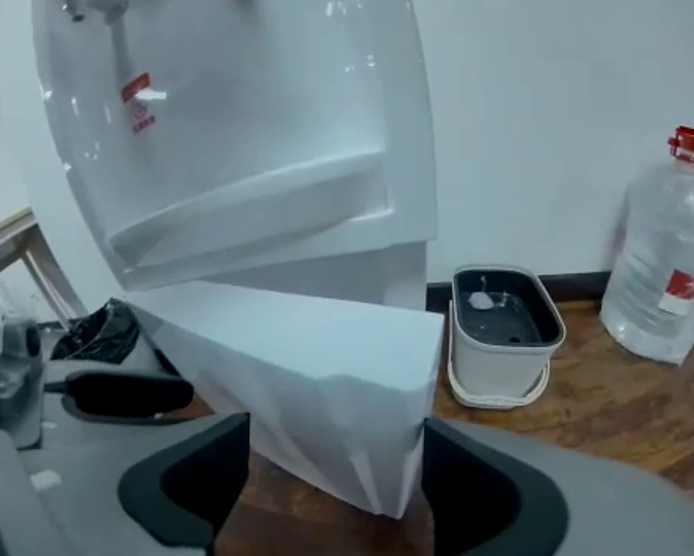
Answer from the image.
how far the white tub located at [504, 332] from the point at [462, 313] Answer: Looks like 8.2 cm.
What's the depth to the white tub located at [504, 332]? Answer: 36.1 cm from the camera.
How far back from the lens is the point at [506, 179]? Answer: Maybe 43.7 cm.
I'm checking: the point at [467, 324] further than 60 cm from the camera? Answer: No.
